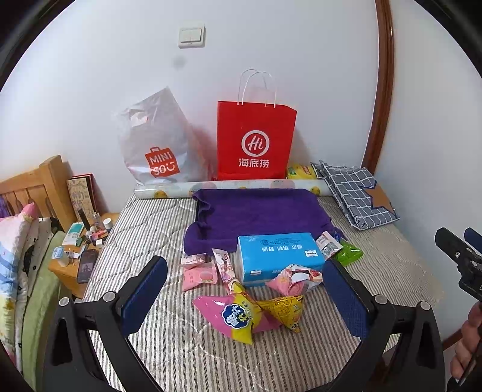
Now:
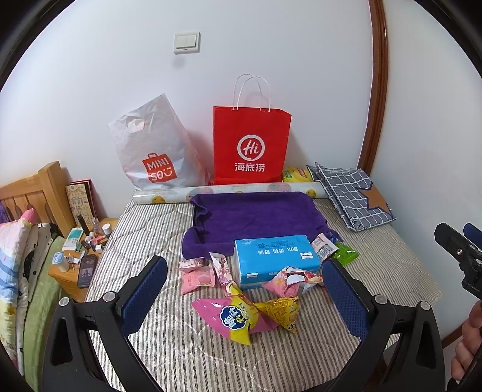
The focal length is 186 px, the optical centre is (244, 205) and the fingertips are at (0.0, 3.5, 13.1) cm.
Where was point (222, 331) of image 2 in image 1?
[224, 330]
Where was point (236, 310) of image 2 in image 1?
[239, 308]
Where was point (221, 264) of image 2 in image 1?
[224, 261]
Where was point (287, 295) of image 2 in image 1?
[291, 293]
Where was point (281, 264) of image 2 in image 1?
[286, 261]
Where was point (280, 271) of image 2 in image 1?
[284, 269]
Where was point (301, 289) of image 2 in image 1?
[305, 288]
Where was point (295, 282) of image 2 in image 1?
[300, 280]
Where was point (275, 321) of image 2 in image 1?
[278, 320]
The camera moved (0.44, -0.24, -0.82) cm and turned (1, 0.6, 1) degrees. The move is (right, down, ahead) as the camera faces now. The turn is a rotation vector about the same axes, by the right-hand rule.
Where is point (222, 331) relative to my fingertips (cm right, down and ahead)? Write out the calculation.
In image 1: (224, 330)
Lens distortion: too large to triangulate
Depth ≈ 21.7 cm
Right of the camera ≈ -3.1 cm
Down from the camera ≈ 17.8 cm
From the fingertips = (right, down, depth) − fingertips = (-3.1, 17.8, 21.7) − (0.0, 3.5, 13.1) = (-3.1, 14.3, 8.6) cm
Would closing now pinch that exact spot? no
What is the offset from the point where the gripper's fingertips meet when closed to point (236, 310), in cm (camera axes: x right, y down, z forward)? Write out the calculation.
In image 1: (239, 308)
Lens distortion: too large to triangulate
Depth ≈ 23.3 cm
Right of the camera ≈ -1.1 cm
Down from the camera ≈ 14.8 cm
From the fingertips = (right, down, depth) − fingertips = (-1.1, 14.8, 23.3) − (0.0, 3.5, 13.1) = (-1.1, 11.3, 10.2) cm
Would closing now pinch that exact spot? no
